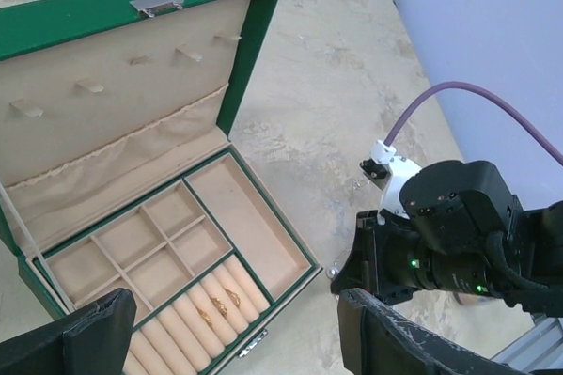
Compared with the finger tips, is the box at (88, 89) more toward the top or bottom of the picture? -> Top
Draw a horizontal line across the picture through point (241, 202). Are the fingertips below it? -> Yes
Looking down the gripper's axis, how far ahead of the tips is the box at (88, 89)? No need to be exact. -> Approx. 15 cm
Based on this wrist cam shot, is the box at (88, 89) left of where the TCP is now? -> Yes
